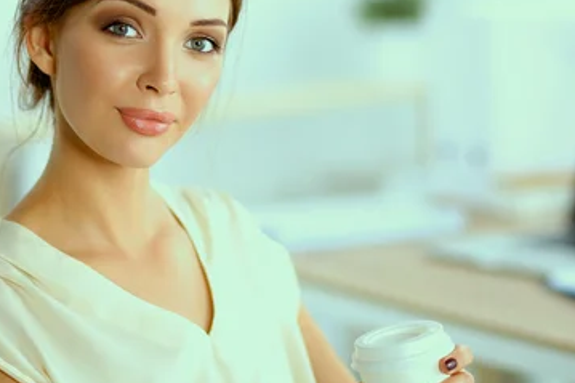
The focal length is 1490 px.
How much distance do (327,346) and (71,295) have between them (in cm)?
37

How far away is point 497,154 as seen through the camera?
337 centimetres

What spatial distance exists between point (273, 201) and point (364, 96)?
19.8 inches

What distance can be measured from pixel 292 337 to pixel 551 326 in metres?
0.50

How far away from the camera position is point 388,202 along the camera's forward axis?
2.92 metres

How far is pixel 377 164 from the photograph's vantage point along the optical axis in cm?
454

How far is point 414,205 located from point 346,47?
5.35 ft

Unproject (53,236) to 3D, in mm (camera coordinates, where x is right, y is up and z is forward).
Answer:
(-223, -43, 1420)

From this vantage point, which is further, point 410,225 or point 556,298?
point 410,225

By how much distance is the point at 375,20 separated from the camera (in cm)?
421

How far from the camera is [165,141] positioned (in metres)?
1.40

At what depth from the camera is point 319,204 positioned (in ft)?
9.63

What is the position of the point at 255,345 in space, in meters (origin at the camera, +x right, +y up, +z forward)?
(-0.03, -0.16, 1.51)

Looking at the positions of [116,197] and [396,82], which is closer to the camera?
[116,197]

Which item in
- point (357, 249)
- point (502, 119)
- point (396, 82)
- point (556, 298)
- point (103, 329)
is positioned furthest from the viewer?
point (396, 82)

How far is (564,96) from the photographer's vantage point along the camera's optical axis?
3408 millimetres

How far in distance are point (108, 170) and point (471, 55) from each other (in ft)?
10.1

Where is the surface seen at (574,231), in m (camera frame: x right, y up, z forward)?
(0.49, -0.07, 2.57)

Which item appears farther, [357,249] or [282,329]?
[357,249]

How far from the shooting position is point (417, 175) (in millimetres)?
3311

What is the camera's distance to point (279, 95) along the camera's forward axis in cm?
396

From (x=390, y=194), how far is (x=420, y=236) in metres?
0.33

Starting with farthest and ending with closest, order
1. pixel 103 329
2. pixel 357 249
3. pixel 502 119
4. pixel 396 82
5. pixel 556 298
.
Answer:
pixel 396 82
pixel 502 119
pixel 357 249
pixel 556 298
pixel 103 329
